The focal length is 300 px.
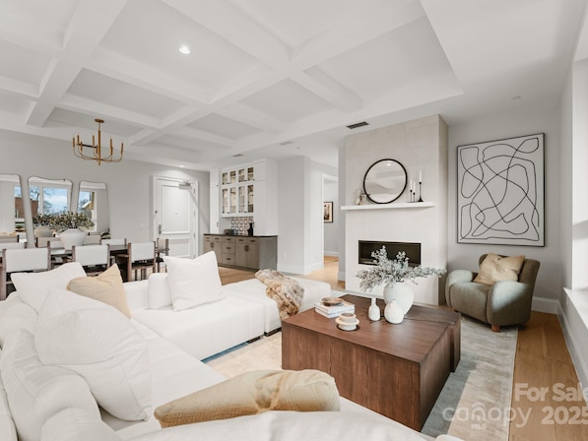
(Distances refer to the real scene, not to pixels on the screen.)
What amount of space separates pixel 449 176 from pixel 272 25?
3151 mm

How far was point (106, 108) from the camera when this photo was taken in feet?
14.1

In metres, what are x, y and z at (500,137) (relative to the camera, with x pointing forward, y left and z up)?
(3.85, -2.74, 1.10)

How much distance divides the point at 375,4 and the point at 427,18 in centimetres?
41

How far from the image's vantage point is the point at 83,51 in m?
2.73

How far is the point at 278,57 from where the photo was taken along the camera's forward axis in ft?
9.13

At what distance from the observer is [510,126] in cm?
379

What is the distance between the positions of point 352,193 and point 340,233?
1163 mm

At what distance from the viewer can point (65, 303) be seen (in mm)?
1260

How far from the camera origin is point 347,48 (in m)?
2.61

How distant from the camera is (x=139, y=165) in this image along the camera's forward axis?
688 centimetres

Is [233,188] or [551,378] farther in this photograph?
[233,188]

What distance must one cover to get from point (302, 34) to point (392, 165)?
2262 millimetres

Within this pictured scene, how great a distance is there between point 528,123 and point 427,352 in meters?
3.58

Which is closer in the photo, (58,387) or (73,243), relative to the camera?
(58,387)

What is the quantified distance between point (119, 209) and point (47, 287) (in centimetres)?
502

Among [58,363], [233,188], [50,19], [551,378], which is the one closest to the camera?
[58,363]

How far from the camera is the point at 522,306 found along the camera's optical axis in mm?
2916

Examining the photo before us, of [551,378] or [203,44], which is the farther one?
[203,44]

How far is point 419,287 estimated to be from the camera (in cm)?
407

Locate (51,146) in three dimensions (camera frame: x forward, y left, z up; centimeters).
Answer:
(545, 435, 134)

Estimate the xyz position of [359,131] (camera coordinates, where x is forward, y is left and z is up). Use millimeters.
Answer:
(4603, -1034, 1390)

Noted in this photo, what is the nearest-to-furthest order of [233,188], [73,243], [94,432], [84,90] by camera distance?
[94,432]
[84,90]
[73,243]
[233,188]
